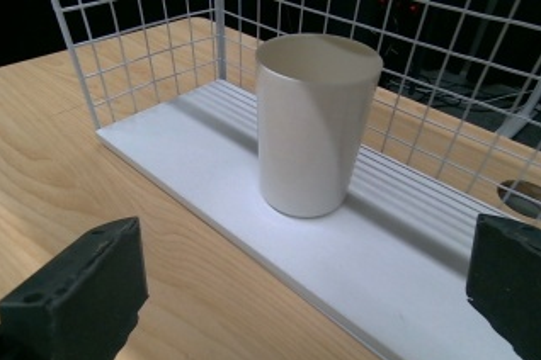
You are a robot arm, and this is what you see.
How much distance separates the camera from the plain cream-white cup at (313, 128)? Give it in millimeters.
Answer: Roughly 205 millimeters from the viewpoint.
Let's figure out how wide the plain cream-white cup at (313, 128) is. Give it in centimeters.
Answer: Something like 6.4 centimeters.
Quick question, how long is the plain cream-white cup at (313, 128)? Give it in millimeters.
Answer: 118 millimeters, roughly.
